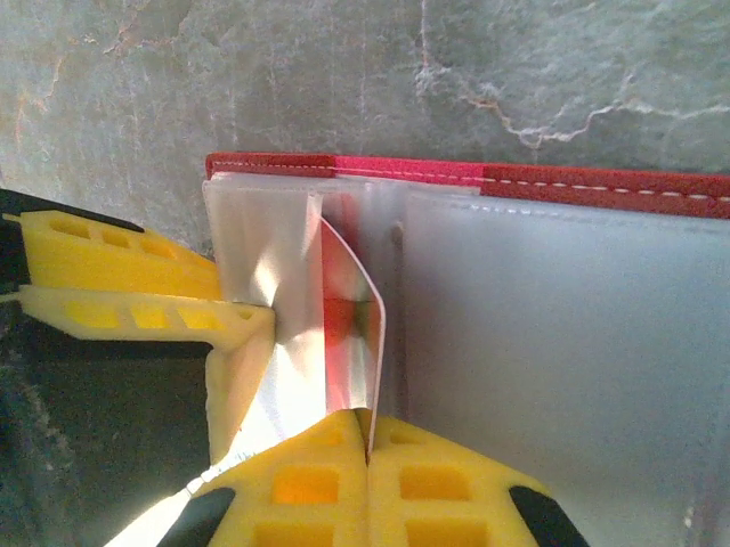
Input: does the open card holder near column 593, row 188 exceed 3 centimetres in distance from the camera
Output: yep
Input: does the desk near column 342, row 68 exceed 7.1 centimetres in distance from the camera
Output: yep
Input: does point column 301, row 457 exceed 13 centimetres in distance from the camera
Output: nope
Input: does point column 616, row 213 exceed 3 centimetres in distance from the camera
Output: yep
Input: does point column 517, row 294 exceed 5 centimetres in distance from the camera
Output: yep
